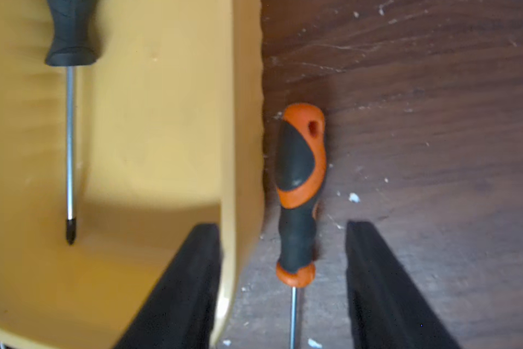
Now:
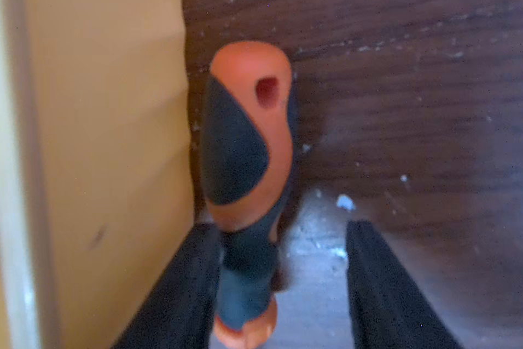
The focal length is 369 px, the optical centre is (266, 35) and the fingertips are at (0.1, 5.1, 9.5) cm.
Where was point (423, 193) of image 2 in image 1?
[396, 188]
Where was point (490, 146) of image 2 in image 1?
[430, 159]
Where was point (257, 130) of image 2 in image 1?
[309, 149]
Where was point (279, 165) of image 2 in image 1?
[319, 170]
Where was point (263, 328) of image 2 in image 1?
[309, 274]
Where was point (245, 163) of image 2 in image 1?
[302, 168]
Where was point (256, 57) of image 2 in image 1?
[307, 110]
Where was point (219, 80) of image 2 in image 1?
[288, 121]
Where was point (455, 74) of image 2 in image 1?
[409, 120]
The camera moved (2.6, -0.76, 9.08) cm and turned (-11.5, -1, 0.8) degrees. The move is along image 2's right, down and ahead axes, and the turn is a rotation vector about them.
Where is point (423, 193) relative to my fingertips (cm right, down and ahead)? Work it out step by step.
Match in image 1: (396, 188)
Lens distortion: small
Corrected for the turn = (396, 188) rotated by (11.5, 1, -0.8) degrees = (397, 106)
Parallax in y = 106 - 193 = -87 px
Pixels from centre = 106 - 35 = 71 px
Depth = (focal length · move down - pixels from centre · move ahead) / parallax = (369 · (-0.76) - 71 · 9.08) / (-87) = (-280.44 - 644.68) / (-87) = -925.12 / (-87) = 10.6 cm
Right of the camera ≈ 4.5 cm
Down from the camera ≈ 4.2 cm
From the fingertips = (right, down, depth) - fingertips = (4.5, 4.2, 10.6) - (0.1, 5.1, 9.5) = (4.4, -0.9, 1.1) cm
Between the fingers? maybe
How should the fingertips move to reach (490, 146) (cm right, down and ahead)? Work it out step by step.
Match in image 1: (430, 159)
Lens distortion: small, but non-square pixels can throw off triangulation
Estimated depth ≈ 9.2 cm
Right of the camera ≈ 5.6 cm
Down from the camera ≈ 2.6 cm
From the fingertips = (right, down, depth) - fingertips = (5.6, 2.6, 9.2) - (0.1, 5.1, 9.5) = (5.5, -2.5, -0.3) cm
Between the fingers? no
